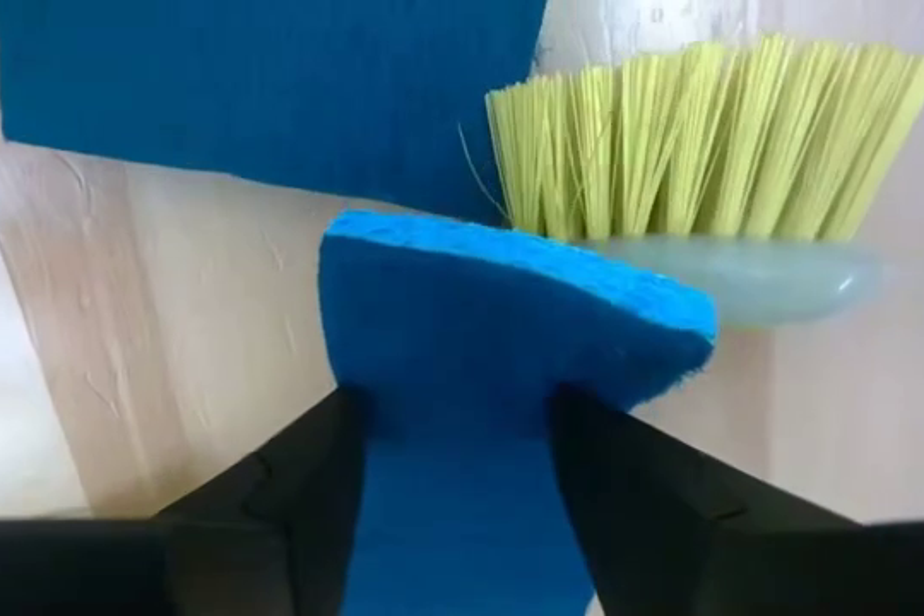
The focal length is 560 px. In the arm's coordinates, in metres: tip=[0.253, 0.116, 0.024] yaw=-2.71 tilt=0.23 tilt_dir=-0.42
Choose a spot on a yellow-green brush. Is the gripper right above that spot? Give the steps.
Yellow-green brush: pixel (712, 144)
Spot straight below the gripper: (458, 403)
Error right in the image ≈ 0.049 m
Error up in the image ≈ 0.050 m
Image right, in the arm's axes = (cos(yaw), sin(yaw)) = (cos(-2.71), sin(-2.71)) = (-0.908, -0.418)
Image up, in the arm's axes = (-sin(yaw), cos(yaw)) = (0.418, -0.908)
Move = error right × image right + error up × image up = 0.049 × (-0.908, -0.418) + 0.050 × (0.418, -0.908) = (-0.024, -0.066) m
Target = tip + move = (0.253, 0.116) + (-0.024, -0.066) = (0.229, 0.050) m
Distance to move = √((-0.024)² + (-0.066)²) = 0.070 m
Lined up (within 0.02 m)? 0.070 ≥ 0.02, so no
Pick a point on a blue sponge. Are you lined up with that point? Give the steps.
Blue sponge: pixel (517, 343)
Spot straight below the gripper: (458, 403)
Error right in the image ≈ 0.010 m
Error up in the image ≈ 0.015 m
Image right, in the arm's axes = (cos(yaw), sin(yaw)) = (cos(-2.71), sin(-2.71)) = (-0.908, -0.418)
Image up, in the arm's axes = (-sin(yaw), cos(yaw)) = (0.418, -0.908)
Move = error right × image right + error up × image up = 0.010 × (-0.908, -0.418) + 0.015 × (0.418, -0.908) = (-0.003, -0.018) m
Target = tip + move = (0.253, 0.116) + (-0.003, -0.018) = (0.250, 0.098) m
Distance to move = √((-0.003)² + (-0.018)²) = 0.018 m
Lined up (within 0.02 m)? 0.018 < 0.02, so yes
